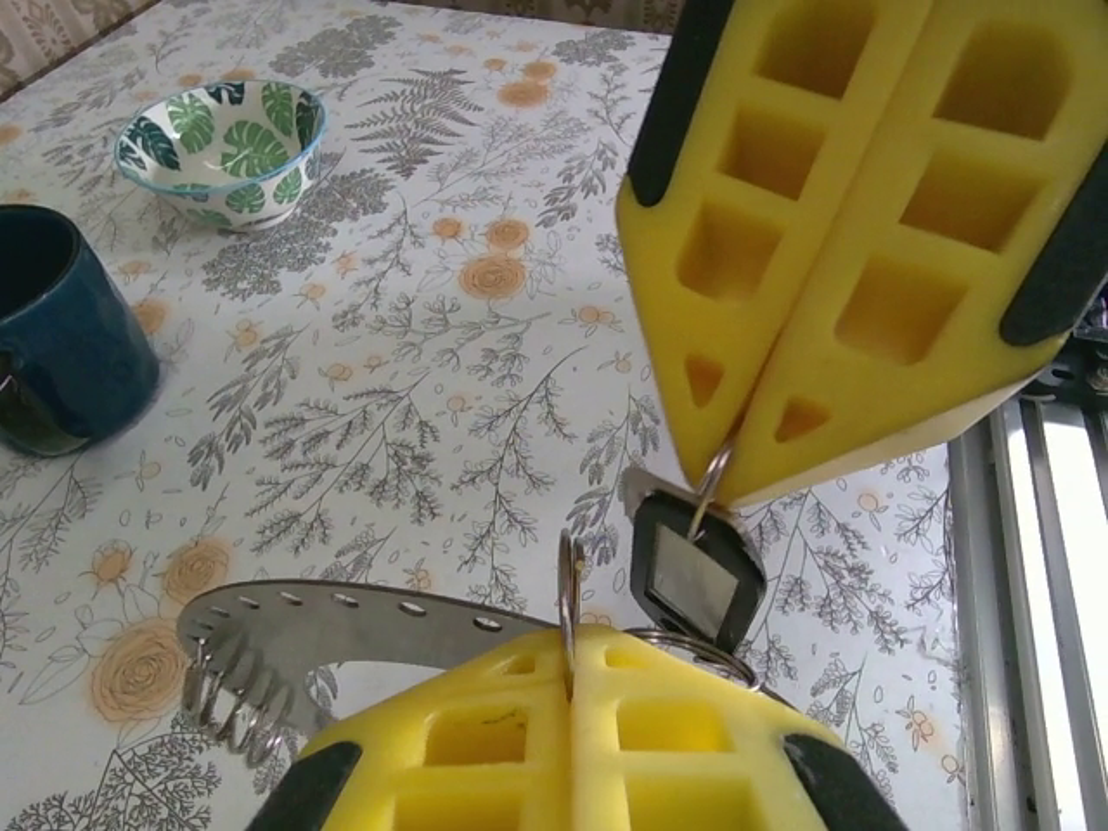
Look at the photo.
how far is the key from the camera along each axis (x right, y down, z forward)? give three numbers in cm.
=> (2.1, 2.6, 10.1)
so where's the glossy blue mug relative to the camera? x, y, z please, in cm, axes x right, y down, z forward.
=> (-21.2, -2.4, 29.4)
